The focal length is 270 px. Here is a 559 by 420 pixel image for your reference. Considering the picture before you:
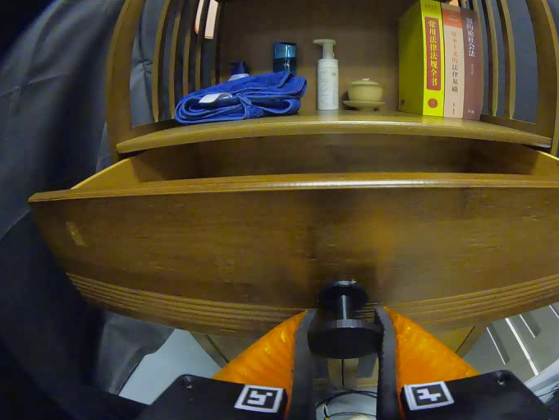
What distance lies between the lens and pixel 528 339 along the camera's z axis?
0.999 feet

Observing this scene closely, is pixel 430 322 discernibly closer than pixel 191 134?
Yes

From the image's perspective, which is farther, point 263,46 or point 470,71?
point 263,46

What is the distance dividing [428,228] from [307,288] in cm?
7.9

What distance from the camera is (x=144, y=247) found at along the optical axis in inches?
6.31

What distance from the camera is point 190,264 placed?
0.519 ft

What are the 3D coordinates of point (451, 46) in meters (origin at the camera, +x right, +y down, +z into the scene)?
(0.282, -0.348, 0.322)

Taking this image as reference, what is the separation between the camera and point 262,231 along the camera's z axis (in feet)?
0.457

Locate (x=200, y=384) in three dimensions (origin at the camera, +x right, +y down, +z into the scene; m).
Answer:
(-0.033, 0.068, 0.072)

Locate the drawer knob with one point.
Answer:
[343, 320]

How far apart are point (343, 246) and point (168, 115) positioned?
0.430 m

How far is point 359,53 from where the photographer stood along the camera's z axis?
50.4cm

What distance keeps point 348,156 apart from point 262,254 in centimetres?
33.0

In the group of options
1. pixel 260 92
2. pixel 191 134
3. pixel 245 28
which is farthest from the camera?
pixel 245 28

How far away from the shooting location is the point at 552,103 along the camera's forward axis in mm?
177

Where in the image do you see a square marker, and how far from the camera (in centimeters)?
(428, 395), 5.4 centimeters

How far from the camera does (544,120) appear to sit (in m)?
0.200

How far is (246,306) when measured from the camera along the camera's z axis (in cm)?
16.4

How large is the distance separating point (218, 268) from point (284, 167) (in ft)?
1.055
